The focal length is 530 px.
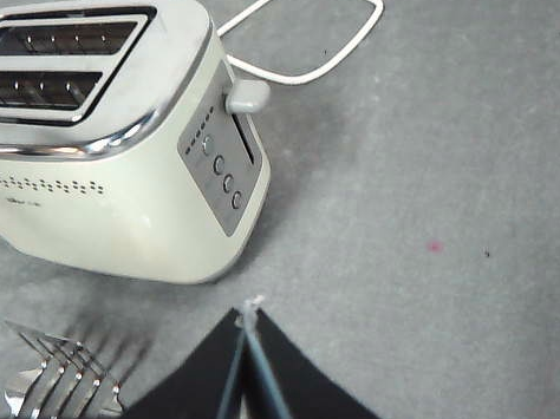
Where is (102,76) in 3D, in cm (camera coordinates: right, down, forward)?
(-11.3, -8.5, 33.5)

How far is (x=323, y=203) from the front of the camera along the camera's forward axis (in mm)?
464

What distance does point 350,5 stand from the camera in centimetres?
61.7

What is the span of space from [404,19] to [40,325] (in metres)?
0.474

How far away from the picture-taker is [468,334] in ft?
1.211

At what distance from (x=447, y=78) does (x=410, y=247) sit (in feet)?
0.617

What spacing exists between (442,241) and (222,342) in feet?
1.103

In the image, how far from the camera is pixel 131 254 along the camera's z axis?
1.315ft

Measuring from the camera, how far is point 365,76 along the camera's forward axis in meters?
0.544

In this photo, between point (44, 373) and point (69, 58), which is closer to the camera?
point (69, 58)

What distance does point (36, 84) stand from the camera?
378 mm

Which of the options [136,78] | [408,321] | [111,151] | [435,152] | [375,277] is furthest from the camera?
[435,152]

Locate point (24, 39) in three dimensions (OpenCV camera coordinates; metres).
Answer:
(-0.208, -0.139, 0.427)

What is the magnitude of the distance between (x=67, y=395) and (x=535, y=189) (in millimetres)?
398

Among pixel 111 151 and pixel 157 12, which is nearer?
pixel 111 151

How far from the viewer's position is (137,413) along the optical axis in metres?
0.079

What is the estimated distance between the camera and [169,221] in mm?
359
